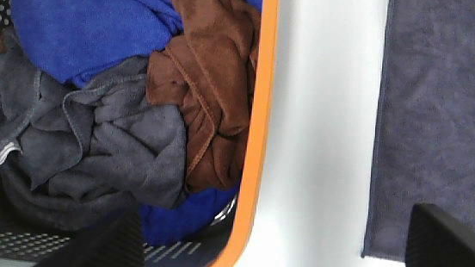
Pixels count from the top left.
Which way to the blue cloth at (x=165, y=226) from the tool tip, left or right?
left

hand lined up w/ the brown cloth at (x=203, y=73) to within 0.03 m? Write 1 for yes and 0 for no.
0

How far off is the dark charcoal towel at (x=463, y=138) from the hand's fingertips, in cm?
38

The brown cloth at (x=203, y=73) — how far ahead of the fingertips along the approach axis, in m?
0.26

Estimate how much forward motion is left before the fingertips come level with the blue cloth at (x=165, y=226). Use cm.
21

